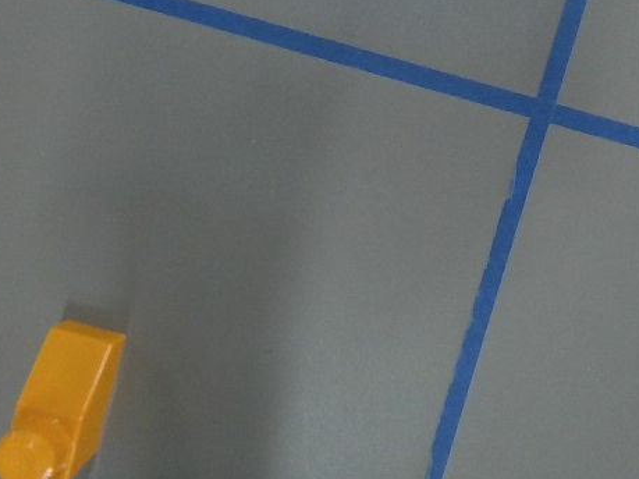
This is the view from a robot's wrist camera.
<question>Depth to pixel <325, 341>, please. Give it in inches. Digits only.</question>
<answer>12.9</answer>
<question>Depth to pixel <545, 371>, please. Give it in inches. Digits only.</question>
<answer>12.9</answer>
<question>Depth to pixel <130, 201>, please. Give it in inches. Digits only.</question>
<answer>12.8</answer>
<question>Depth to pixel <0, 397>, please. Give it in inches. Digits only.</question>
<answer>13.2</answer>
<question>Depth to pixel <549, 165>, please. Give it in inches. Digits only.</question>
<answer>12.5</answer>
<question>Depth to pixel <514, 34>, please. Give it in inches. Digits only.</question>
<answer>12.2</answer>
